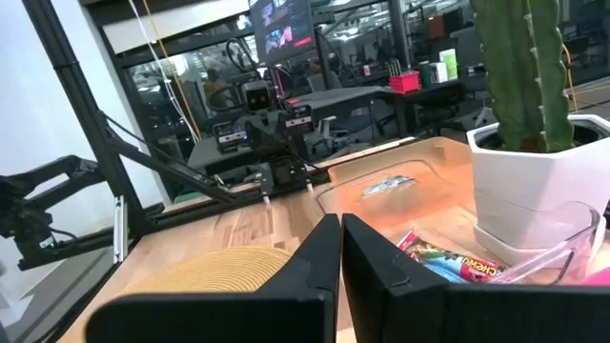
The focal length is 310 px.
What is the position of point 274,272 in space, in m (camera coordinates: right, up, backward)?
(-0.054, -0.148, -0.456)

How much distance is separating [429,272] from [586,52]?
5.242 metres

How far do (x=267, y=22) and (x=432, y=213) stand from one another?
48.72 inches

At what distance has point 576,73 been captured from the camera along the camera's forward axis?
3.872 meters

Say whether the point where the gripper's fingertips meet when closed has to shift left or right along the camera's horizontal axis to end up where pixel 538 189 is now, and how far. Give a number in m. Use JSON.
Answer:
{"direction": "right", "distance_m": 0.211}

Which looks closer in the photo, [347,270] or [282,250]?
[347,270]

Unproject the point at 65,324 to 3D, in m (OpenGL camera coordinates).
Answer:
(-0.367, -0.228, -0.457)

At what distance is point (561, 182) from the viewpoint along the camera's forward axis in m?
0.287

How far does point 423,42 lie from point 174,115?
2.881m

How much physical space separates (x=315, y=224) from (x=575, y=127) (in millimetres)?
399

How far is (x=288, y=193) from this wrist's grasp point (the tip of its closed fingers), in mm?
654

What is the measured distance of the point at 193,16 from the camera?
10.747 feet

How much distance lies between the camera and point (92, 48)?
2.957 metres

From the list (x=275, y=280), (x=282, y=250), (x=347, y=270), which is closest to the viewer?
(x=275, y=280)

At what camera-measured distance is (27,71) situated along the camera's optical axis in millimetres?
2443

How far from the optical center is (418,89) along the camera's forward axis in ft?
7.873

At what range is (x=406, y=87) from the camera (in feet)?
7.821

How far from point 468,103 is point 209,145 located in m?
3.354

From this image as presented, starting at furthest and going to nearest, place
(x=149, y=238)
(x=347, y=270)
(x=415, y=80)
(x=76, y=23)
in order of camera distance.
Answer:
(x=76, y=23), (x=415, y=80), (x=149, y=238), (x=347, y=270)

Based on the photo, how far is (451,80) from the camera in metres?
2.368

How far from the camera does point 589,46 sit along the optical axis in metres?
3.744

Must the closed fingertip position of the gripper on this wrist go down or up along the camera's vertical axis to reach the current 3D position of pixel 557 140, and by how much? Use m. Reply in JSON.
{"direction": "up", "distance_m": 0.050}

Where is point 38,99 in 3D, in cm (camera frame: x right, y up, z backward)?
(-222.3, 58.9, -249.5)

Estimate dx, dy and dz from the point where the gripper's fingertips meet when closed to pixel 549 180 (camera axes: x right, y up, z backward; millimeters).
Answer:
(214, 10, -179)

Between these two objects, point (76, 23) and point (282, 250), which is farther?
point (76, 23)

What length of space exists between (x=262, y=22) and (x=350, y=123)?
2402 millimetres

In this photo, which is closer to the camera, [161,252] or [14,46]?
[161,252]
